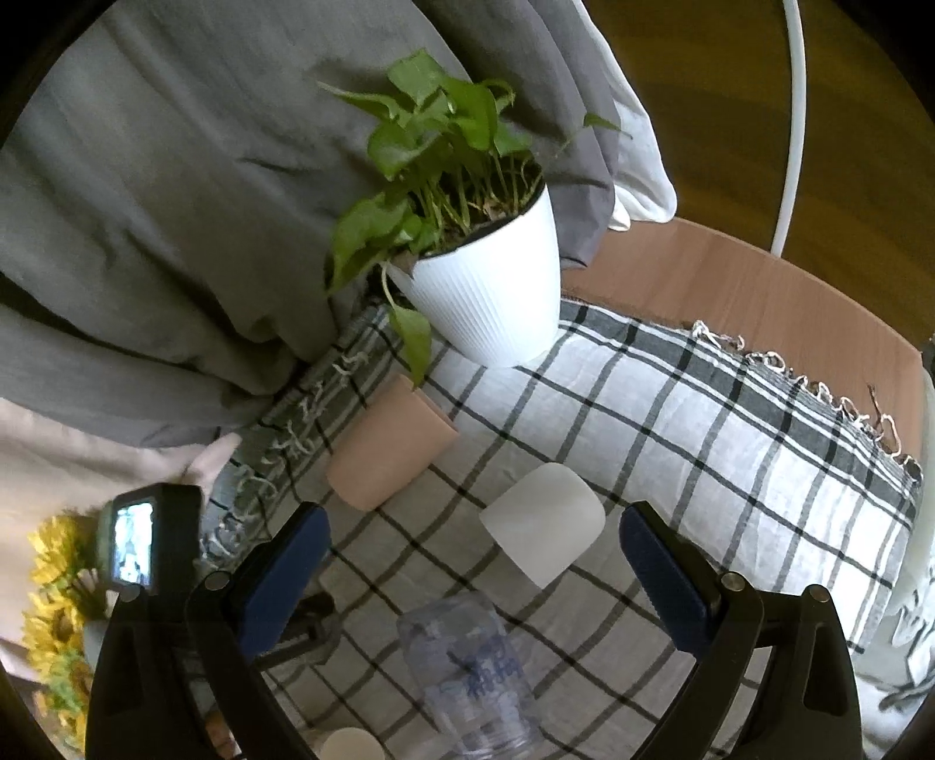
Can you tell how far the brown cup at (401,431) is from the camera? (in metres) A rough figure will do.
0.27
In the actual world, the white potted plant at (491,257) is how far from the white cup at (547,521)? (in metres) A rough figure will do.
0.16
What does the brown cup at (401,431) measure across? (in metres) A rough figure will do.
0.07
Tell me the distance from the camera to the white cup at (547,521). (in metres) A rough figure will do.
0.20
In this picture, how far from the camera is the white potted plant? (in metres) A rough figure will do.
0.21
